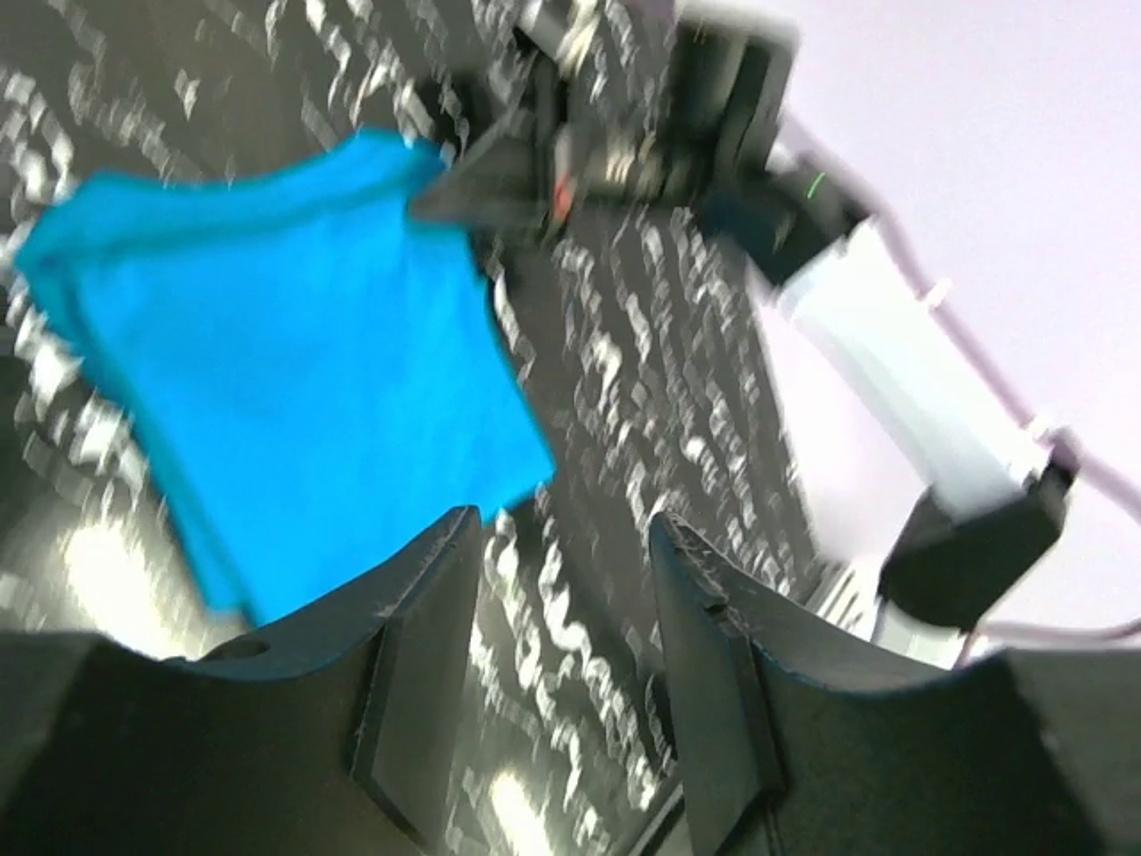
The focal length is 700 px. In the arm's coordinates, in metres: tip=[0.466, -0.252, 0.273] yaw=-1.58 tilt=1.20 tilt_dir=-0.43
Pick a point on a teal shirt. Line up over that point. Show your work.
Teal shirt: at (286, 339)
Spot straight below the gripper: (175, 525)
Gap right in the picture: about 0.039 m
Gap up in the picture: about 0.095 m
Picture right, in the arm's axes = (cos(yaw), sin(yaw)) = (cos(-1.58), sin(-1.58)) = (-0.009, -1.000)
Picture up, in the arm's axes = (-sin(yaw), cos(yaw)) = (1.000, -0.009)
Move = gap right * picture right + gap up * picture up = 0.039 * (-0.009, -1.000) + 0.095 * (1.000, -0.009) = (0.095, -0.040) m
Target = tip + move = (0.466, -0.252) + (0.095, -0.040) = (0.561, -0.292) m
Length of the move = sqrt(0.095^2 + (-0.040)^2) = 0.103 m
Lined up before moving (within 0.02 m)? 0.103 >= 0.02, so no
